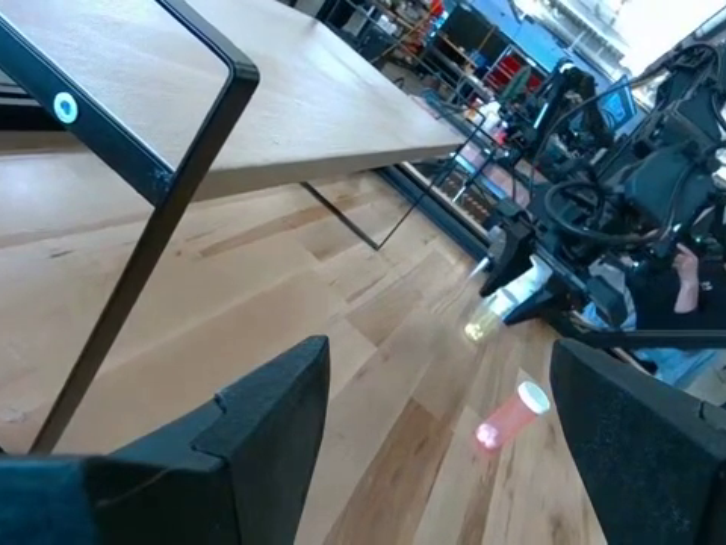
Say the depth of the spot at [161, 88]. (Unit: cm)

16.1

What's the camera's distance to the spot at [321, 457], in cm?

28.7

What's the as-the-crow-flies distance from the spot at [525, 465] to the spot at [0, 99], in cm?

46.4

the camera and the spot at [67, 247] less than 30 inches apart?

yes

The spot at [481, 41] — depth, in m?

2.929

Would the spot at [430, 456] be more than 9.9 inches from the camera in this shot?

yes

